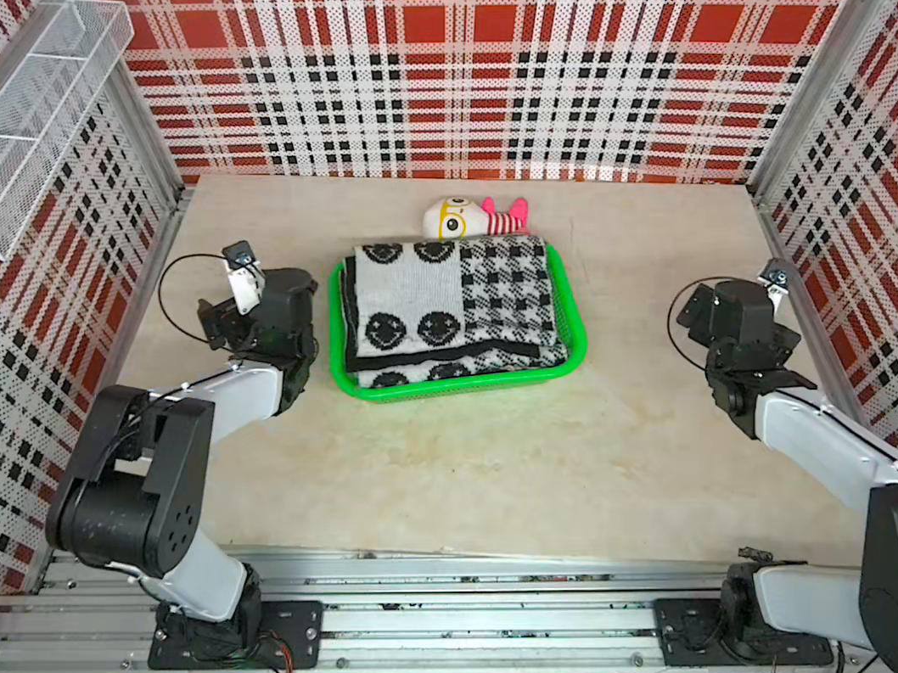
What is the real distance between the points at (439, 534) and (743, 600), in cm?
36.6
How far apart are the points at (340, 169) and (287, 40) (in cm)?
30.9
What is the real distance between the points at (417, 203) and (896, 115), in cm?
79.3
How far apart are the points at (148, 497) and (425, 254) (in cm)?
57.2
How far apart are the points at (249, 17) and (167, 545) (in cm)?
80.0
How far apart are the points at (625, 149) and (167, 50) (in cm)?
86.1
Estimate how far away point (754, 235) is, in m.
1.168
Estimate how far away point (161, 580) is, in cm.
46.0
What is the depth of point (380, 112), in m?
1.163
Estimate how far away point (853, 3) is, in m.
0.957
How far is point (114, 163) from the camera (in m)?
1.086
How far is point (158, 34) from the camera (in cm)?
100.8
